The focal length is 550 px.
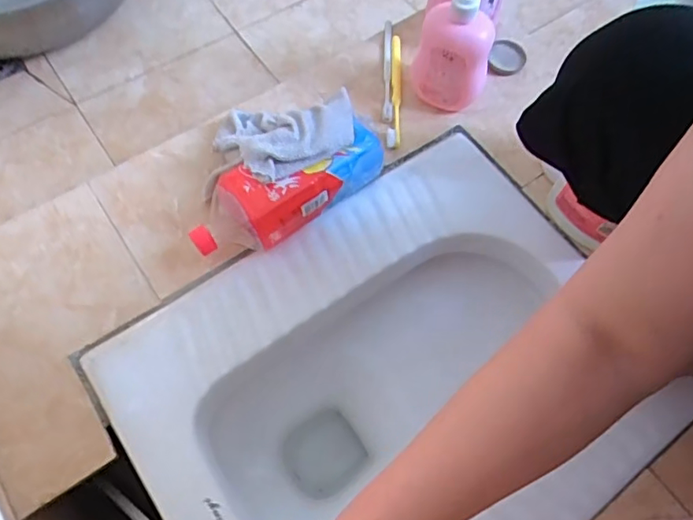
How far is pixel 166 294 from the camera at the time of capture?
23.43 inches

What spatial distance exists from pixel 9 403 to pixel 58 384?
0.04 m

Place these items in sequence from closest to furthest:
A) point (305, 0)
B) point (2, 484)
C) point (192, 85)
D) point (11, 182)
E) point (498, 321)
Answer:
point (2, 484) → point (498, 321) → point (11, 182) → point (192, 85) → point (305, 0)

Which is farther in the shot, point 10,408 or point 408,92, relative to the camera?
point 408,92

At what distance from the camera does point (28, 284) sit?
1.961 ft

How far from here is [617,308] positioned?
28.2cm

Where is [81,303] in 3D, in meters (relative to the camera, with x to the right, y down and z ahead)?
(-0.284, 0.047, 0.590)

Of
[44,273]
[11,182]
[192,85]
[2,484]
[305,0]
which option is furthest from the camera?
[305,0]

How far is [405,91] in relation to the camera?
71.9 cm

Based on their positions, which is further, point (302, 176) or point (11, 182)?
point (11, 182)

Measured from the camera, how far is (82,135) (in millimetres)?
919

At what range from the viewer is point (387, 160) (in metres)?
0.68

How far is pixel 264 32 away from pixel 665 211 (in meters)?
0.95

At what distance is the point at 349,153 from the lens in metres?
0.59

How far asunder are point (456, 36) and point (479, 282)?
0.930 feet

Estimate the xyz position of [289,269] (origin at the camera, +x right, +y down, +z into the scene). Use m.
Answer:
(-0.062, 0.010, 0.597)

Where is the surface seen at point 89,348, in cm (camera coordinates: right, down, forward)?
(-26.4, 9.1, 56.7)

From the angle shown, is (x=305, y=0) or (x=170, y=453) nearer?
(x=170, y=453)

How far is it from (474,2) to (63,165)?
2.251 ft

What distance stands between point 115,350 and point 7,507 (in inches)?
6.34

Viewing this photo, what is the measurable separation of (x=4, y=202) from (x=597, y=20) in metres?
1.13

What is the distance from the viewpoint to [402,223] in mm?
642

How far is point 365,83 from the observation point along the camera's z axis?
0.73 m
